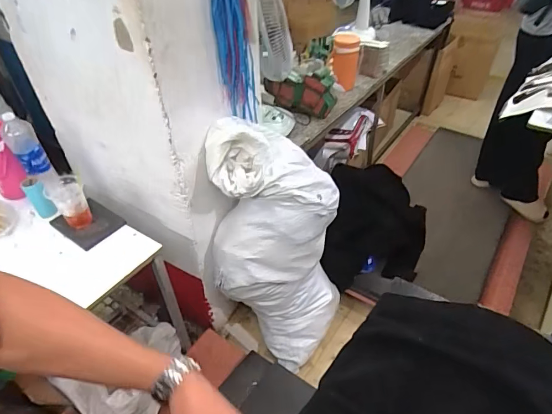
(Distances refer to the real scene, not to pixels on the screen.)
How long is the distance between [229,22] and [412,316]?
2.803 ft

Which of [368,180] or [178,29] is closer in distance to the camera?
[178,29]

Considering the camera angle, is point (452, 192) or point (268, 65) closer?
point (268, 65)

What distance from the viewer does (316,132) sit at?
1690mm

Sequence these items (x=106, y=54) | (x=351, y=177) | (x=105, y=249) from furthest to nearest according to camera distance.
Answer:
(x=351, y=177) → (x=105, y=249) → (x=106, y=54)

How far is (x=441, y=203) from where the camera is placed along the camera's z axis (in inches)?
83.41

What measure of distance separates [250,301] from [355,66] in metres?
1.220

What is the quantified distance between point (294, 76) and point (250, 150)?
0.555m

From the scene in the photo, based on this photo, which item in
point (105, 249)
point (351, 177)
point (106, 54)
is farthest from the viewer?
point (351, 177)

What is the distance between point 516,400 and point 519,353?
77 millimetres

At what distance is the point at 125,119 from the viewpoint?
122.5 centimetres

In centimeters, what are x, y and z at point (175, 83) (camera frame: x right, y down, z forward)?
(-30.0, -36.5, 119.0)

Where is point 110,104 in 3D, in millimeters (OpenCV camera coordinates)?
(-509, -313, 1218)

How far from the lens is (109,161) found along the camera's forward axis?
140.4 centimetres

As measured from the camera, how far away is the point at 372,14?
8.459ft

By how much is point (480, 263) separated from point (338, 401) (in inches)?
63.88

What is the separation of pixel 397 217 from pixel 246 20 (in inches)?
38.91

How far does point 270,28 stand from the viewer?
165.7cm

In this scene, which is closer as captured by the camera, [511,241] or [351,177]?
[351,177]

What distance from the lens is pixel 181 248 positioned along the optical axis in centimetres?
146.4

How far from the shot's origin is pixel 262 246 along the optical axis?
131.1cm

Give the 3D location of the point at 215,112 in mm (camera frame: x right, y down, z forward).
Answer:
(-188, -293, 1242)

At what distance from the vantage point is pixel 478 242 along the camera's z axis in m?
1.961
